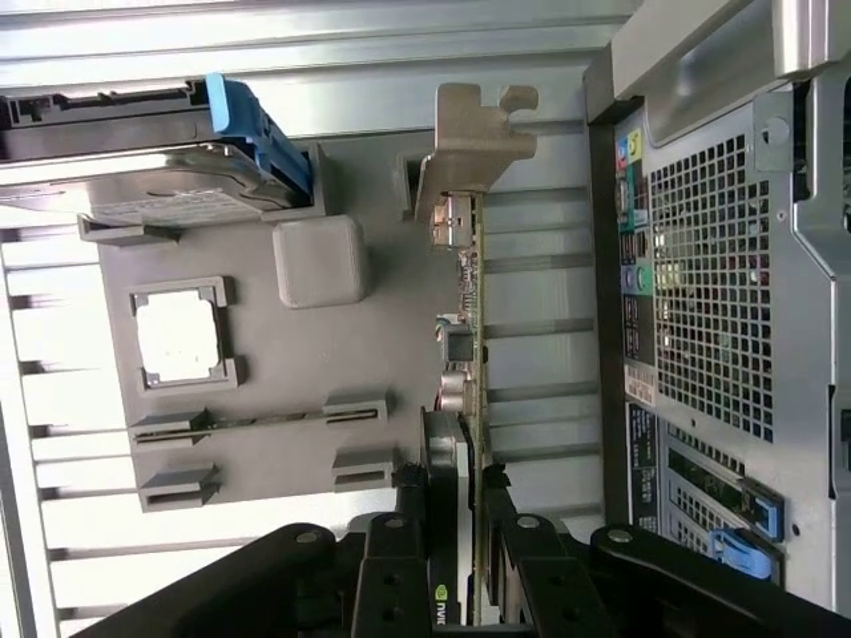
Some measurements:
Question: How wide should I open the fingers to get around the square processor socket at (178,313)? A rough figure will do.
Answer: 5 cm

Question: What distance separates the square processor socket at (178,313) from the camera? A rough figure will do.
Answer: 29 cm

